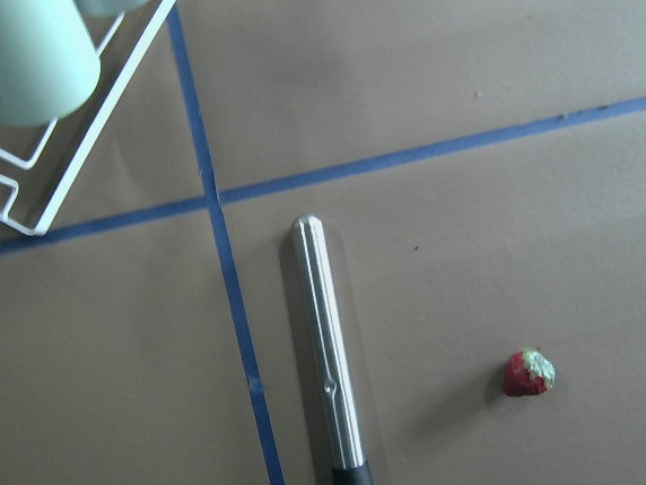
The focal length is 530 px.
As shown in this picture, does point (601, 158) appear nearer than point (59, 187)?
No

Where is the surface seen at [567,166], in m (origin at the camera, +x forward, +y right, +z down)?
(0.397, 0.183, -0.057)

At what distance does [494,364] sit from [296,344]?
14.6cm

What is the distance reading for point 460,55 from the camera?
1.303 feet

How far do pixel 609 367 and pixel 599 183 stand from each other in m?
0.14

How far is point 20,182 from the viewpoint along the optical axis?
0.37m

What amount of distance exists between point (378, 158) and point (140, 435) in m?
0.26

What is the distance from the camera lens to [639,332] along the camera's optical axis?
1.286ft

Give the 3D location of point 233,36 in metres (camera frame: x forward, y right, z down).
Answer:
(0.389, -0.066, -0.151)

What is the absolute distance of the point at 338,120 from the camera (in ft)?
1.28

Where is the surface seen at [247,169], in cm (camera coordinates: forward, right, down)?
(38.4, -5.5, -5.4)

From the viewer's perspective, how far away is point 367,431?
378 millimetres

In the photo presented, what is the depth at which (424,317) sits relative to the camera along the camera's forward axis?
0.39 metres

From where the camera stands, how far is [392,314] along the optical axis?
0.38m

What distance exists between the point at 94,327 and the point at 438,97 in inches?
11.88

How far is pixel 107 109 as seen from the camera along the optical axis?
1.238 ft

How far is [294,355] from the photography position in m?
0.38

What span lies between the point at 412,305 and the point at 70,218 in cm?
25.5

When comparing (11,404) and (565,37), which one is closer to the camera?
(11,404)

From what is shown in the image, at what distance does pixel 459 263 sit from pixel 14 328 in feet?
1.06

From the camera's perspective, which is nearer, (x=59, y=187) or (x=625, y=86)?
(x=59, y=187)
